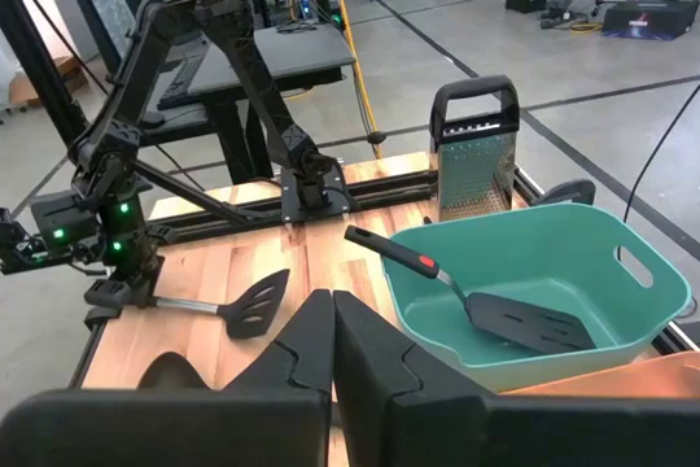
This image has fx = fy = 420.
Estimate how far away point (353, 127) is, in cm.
314.1
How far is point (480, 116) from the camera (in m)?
0.587
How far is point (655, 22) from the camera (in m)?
3.422
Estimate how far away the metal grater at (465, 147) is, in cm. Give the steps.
True span ≈ 11.2 cm
Edge pixels: (436, 151), (515, 143)
Span in pixels = √((515 − 436)² + (151 − 143)²) = 79 px
Depth = focal length × true span ÷ span in pixels = 420 × 11.2 ÷ 79 = 59.5 cm
